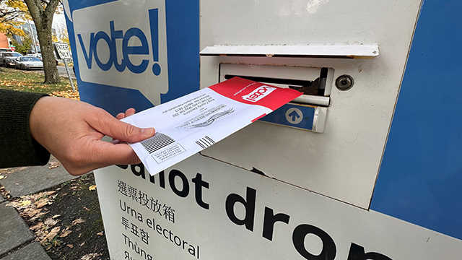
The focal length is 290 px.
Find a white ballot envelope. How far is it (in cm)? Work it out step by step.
Location: (203, 119)
Opposite edges: (133, 148), (299, 92)
Apparent span = sqrt((299 - 133)**2 + (148 - 92)**2) = 175 px
Physical span ~ 22.6 cm
Distance from the camera = focal length * physical span / apparent span = 290 * 22.6 / 175 = 37.5 cm
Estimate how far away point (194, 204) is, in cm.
58.0
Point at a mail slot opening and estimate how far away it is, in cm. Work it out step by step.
Location: (288, 79)
Opposite edges: (220, 66), (330, 88)
Apparent span = sqrt((330 - 220)**2 + (88 - 66)**2) = 112 px
Physical span ~ 15.0 cm
Distance from the camera = focal length * physical span / apparent span = 290 * 15.0 / 112 = 38.8 cm
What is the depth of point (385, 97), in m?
0.335
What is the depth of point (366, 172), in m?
0.362
